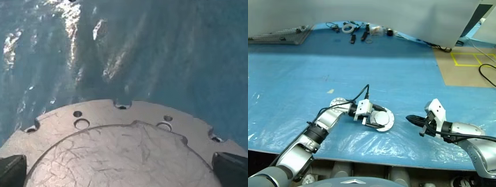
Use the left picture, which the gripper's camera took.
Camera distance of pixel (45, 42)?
I'd say 23.0 cm.
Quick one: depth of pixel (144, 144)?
Depth: 10.6 cm.
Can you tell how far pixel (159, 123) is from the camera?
Pixel (159, 123) sits about 12.0 cm away.
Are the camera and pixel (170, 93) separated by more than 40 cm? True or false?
false
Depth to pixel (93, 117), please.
The camera is 11.8 cm from pixel (93, 117).
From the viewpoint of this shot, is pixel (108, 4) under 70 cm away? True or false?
true
